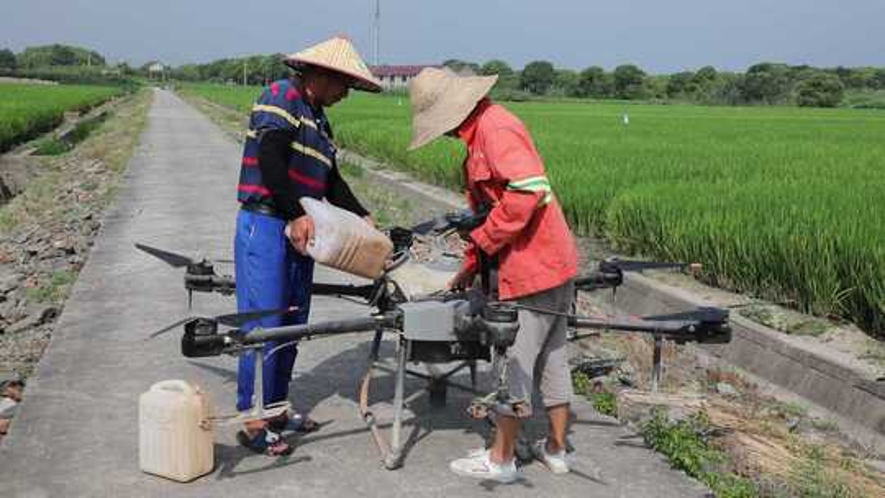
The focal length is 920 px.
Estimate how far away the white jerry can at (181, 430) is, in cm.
332.0
